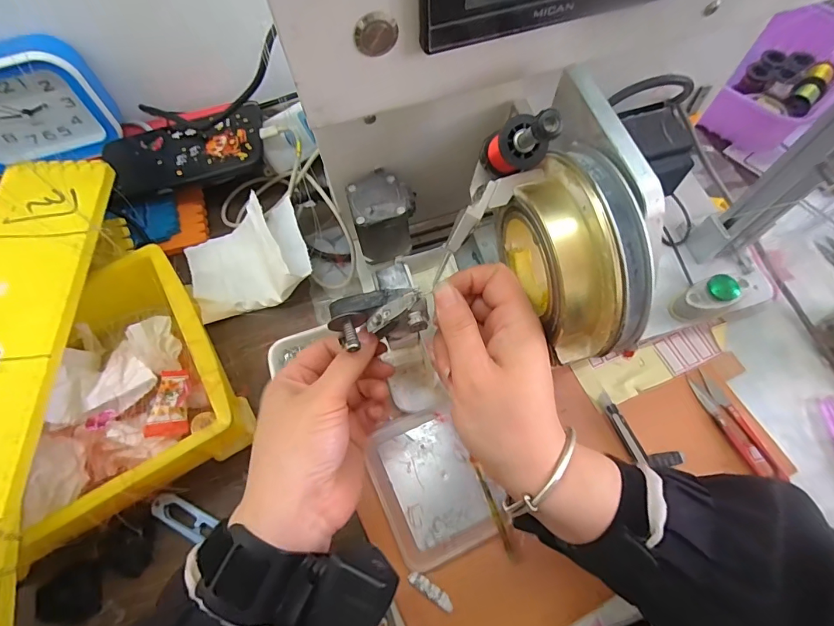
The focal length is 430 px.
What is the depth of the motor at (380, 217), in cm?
35.1
